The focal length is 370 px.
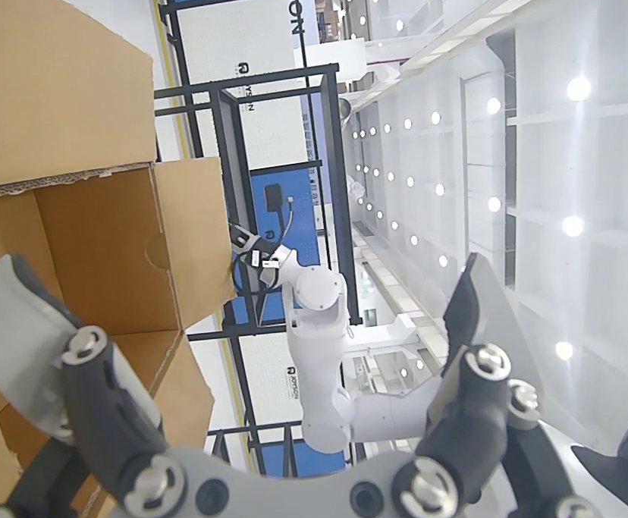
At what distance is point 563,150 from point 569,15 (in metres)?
1.498

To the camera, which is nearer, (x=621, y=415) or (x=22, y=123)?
(x=22, y=123)

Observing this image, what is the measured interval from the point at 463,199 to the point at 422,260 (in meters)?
1.619

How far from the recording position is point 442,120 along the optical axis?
6176 mm

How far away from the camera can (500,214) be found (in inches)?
208.93

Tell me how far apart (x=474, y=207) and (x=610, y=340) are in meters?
2.526

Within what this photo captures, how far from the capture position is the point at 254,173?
3.167m

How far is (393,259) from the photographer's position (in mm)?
7700

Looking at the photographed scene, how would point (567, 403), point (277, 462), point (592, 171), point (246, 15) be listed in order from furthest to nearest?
point (567, 403), point (592, 171), point (277, 462), point (246, 15)

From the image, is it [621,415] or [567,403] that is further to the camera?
[567,403]

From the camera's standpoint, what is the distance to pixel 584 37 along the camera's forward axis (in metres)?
3.790

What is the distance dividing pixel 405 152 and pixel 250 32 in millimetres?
4907

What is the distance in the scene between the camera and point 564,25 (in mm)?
3998

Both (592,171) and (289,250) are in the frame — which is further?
(592,171)

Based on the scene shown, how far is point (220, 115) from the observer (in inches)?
39.38

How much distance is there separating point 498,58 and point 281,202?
18.688 ft

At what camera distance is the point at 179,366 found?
43.9 cm

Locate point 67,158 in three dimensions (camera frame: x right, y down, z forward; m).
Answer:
(-0.172, -0.070, 0.237)

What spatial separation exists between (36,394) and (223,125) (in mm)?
1044

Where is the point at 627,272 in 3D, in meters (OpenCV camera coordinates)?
(3.219, 0.141, 3.780)

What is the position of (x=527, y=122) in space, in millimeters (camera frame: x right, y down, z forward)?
(2728, -1740, 4641)

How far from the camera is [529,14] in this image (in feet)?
14.453

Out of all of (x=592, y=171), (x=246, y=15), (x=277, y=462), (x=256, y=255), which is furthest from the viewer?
(x=592, y=171)
